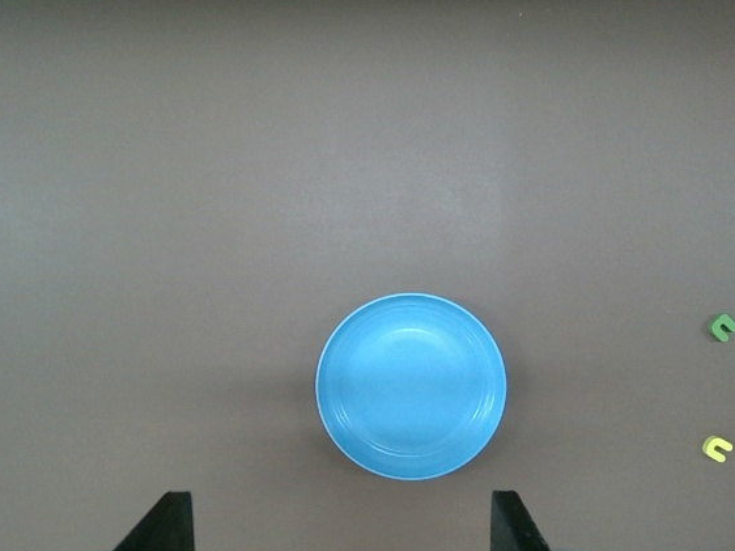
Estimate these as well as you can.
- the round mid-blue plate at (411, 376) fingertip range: 0.379 meters
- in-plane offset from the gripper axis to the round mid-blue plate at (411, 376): 0.048 meters right, 0.040 meters down
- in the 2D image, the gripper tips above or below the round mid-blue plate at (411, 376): below
